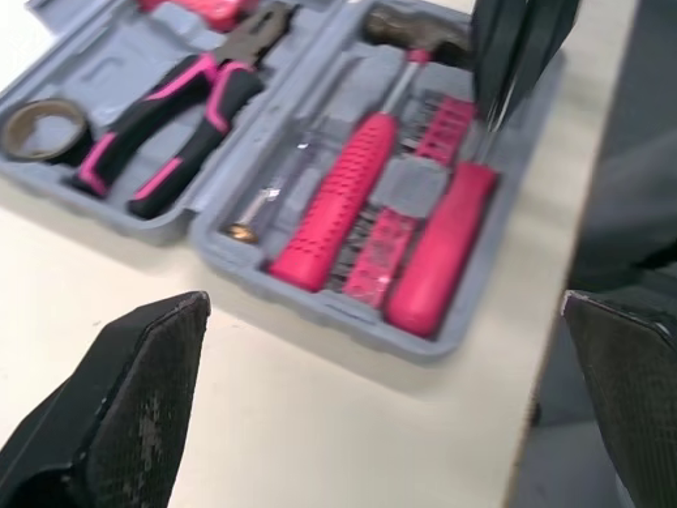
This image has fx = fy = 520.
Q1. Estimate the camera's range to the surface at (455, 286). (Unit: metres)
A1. It's about 0.206 metres away.

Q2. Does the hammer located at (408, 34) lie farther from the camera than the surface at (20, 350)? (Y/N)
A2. Y

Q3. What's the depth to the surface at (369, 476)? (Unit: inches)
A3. Approximately 7.4 inches.

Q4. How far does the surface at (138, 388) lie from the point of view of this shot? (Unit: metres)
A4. 0.068 metres from the camera.

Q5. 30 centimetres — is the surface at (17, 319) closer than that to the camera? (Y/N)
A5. Y

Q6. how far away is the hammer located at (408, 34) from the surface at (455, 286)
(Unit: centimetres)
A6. The distance is about 15.3 centimetres.

